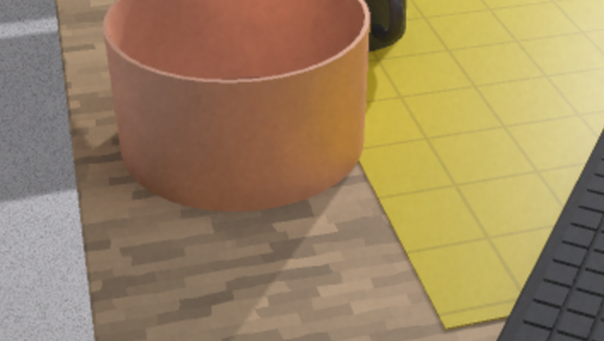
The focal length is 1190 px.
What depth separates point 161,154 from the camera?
74.4 centimetres

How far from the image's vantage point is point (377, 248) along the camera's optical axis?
28.41 inches

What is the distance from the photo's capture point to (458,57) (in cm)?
91.2

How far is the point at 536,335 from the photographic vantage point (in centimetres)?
62.8

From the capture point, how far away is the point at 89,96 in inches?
34.44

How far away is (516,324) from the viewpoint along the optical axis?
0.64 m

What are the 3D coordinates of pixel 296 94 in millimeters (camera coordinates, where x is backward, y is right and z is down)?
(-712, -4, -45)

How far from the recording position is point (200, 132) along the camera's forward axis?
2.364 feet

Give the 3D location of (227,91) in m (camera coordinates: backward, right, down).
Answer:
(-0.700, -0.043, -0.047)

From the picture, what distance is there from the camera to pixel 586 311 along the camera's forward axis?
2.107 feet

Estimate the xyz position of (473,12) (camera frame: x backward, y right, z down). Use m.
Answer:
(-0.974, 0.142, -0.131)

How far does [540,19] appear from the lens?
0.96m
